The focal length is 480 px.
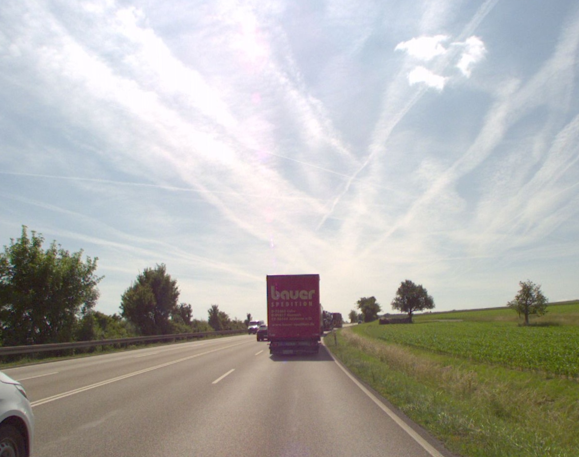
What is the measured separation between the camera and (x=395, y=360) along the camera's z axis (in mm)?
18611

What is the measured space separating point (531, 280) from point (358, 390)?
218ft

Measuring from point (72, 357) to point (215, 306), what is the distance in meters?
50.2

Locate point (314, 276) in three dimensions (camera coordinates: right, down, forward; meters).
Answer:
(1.16, 2.28, 22.72)

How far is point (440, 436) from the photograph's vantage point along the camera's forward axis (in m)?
6.03

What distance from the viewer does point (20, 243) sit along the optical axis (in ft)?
92.2

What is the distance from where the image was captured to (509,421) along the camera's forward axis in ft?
23.6

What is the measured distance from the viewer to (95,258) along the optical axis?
31385 mm

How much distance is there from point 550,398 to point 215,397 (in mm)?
10173

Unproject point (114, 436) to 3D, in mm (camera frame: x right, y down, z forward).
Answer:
(-2463, 2835, 6208)

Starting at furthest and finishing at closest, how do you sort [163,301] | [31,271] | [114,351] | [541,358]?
1. [163,301]
2. [114,351]
3. [31,271]
4. [541,358]

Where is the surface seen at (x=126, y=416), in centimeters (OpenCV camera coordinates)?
(-279, 312, 761)

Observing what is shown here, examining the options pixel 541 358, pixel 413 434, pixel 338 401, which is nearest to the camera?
pixel 413 434

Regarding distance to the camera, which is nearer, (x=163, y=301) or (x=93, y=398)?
(x=93, y=398)

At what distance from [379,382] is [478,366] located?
1189 centimetres

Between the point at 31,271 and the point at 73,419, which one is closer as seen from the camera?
the point at 73,419

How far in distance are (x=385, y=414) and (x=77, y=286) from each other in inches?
1081

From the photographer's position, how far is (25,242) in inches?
1100

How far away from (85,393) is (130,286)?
130ft

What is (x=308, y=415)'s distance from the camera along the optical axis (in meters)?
7.49

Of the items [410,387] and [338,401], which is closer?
[338,401]

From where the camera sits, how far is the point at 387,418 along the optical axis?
7.21m

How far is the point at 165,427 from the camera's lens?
667cm
